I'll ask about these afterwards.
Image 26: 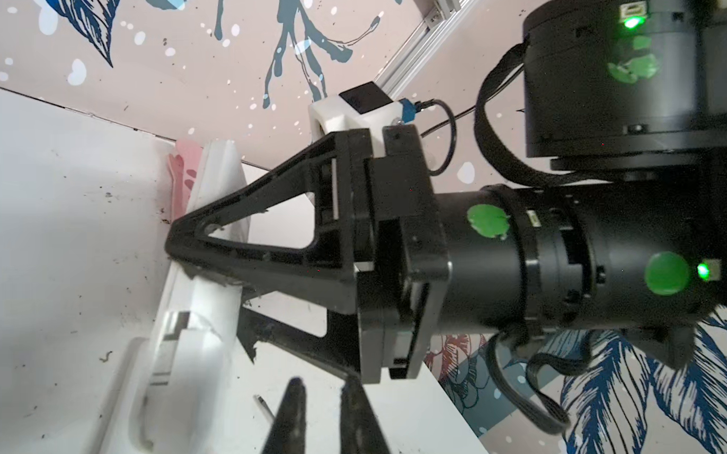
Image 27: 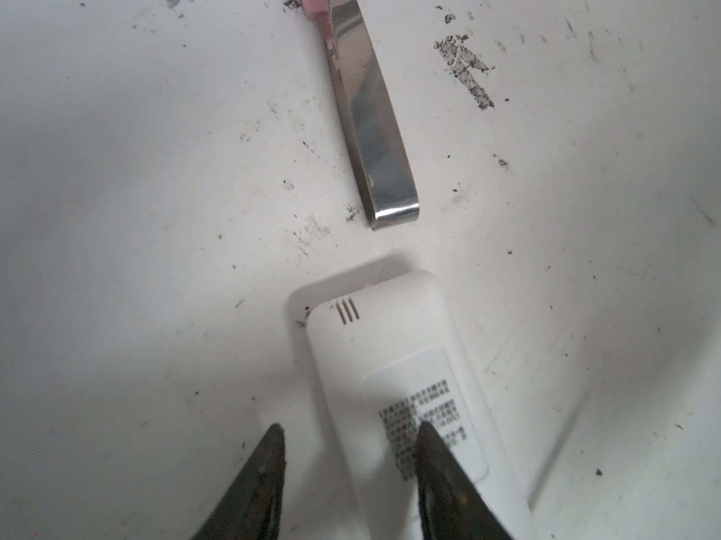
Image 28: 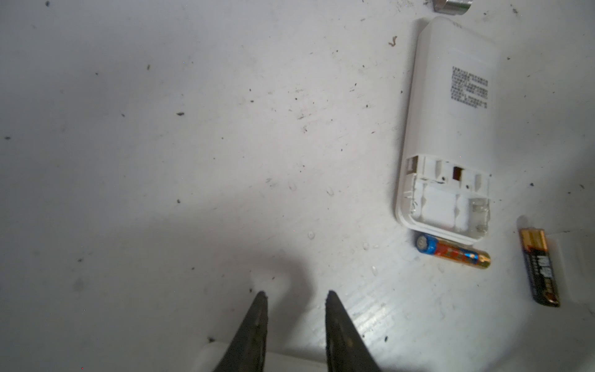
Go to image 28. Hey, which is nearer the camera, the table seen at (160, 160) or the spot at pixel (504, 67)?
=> The table seen at (160, 160).
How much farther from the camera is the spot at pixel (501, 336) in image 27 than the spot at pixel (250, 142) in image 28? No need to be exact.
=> 1 in.
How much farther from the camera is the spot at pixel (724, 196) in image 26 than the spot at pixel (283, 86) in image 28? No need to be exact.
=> 1 in.
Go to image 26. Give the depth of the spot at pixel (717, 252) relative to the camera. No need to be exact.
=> Around 6 in.
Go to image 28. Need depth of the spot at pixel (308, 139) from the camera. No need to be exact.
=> Around 4 in.
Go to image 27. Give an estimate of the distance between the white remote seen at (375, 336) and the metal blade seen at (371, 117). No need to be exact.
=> Around 3 in.
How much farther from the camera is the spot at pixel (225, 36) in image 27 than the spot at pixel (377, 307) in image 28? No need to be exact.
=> 1 in.
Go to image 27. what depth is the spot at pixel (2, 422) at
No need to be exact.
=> Around 3 in.
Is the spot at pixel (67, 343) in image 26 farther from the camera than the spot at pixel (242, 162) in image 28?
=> Yes.
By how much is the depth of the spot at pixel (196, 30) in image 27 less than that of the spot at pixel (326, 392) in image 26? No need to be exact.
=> 9 in.
